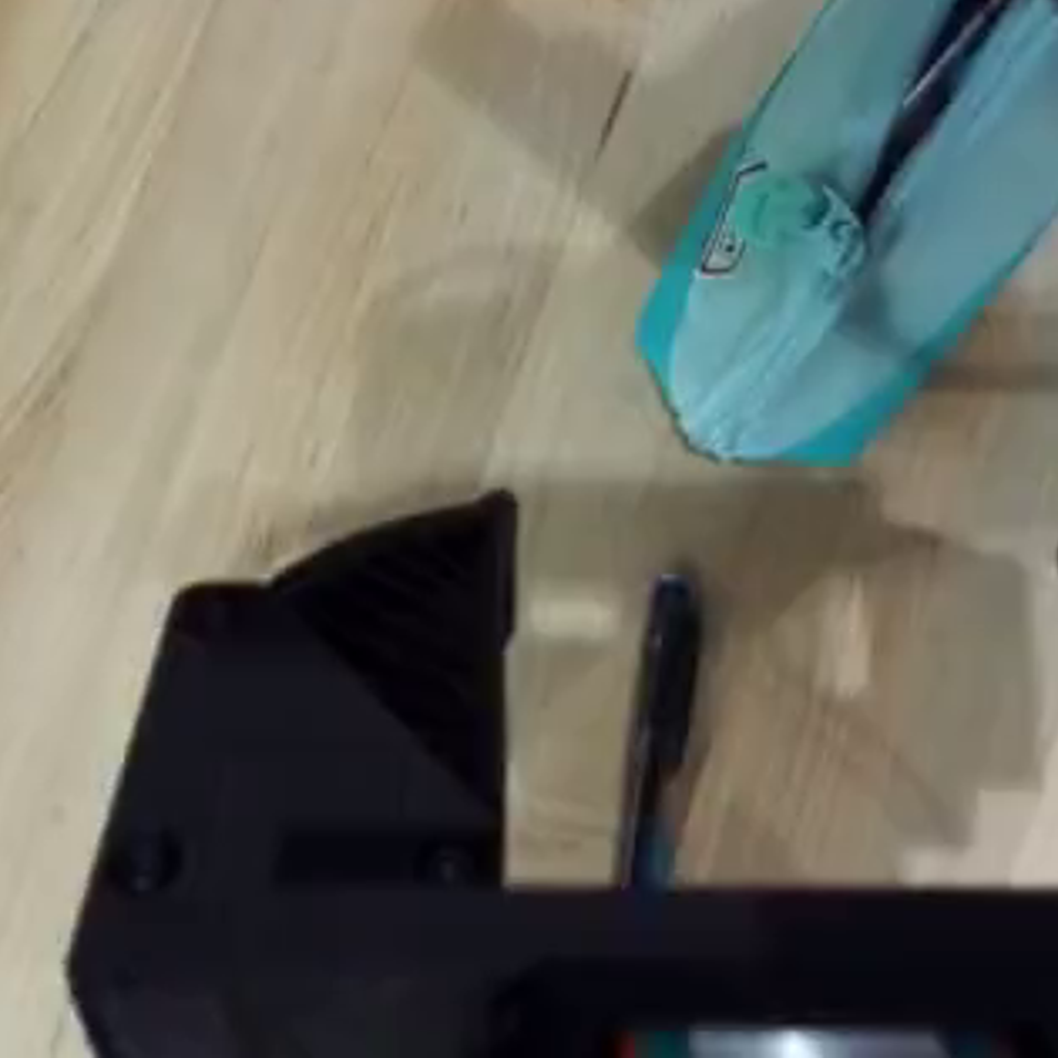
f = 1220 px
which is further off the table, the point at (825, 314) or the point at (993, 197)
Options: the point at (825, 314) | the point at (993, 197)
the point at (825, 314)
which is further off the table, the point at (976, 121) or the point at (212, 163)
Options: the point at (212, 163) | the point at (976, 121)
the point at (976, 121)
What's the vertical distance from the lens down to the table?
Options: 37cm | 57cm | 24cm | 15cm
37cm
